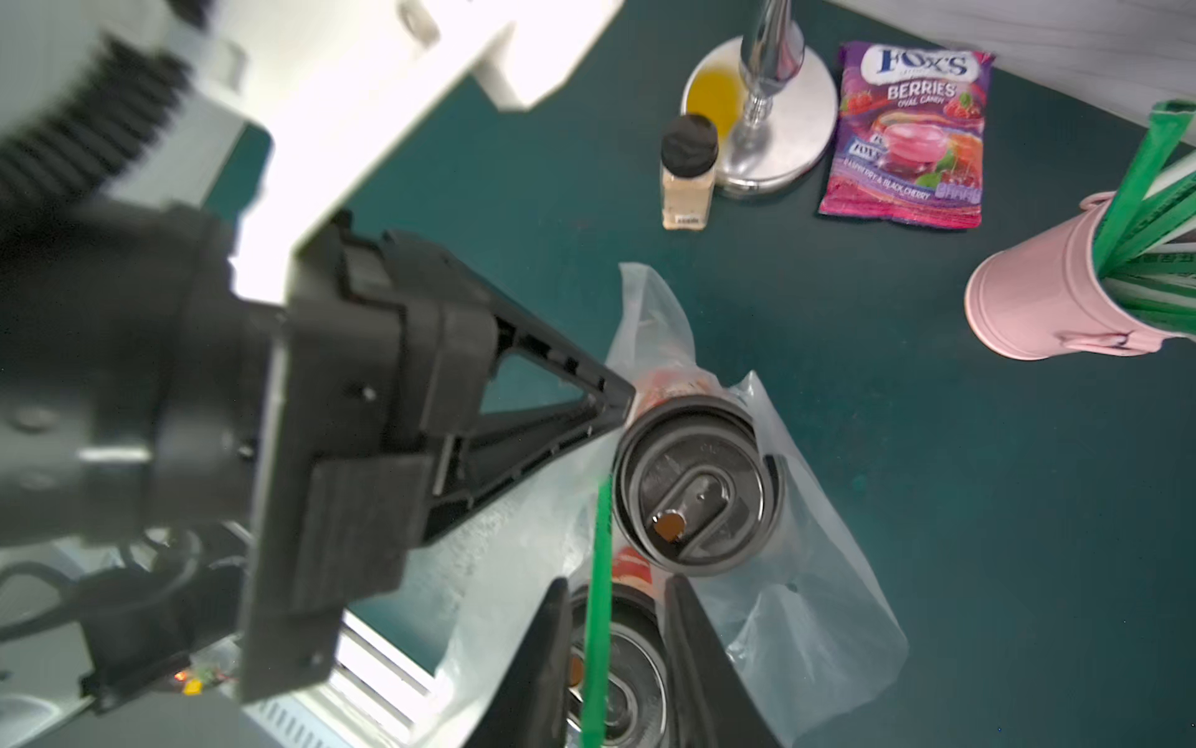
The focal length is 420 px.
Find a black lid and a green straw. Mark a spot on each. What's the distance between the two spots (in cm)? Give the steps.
Black lid: pixel (691, 136), depth ~ 31.6 cm
Green straw: pixel (595, 663), depth ~ 8.6 cm
Gap across the image ~ 22.8 cm
Depth gap = 31.6 - 8.6 = 23.0 cm
Straight-line distance = sqrt(gap across the image**2 + depth gap**2) = sqrt(22.8**2 + 23.0**2) = 32.4 cm
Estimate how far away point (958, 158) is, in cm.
36.4
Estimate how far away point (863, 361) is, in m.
0.381
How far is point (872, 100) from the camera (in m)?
0.380
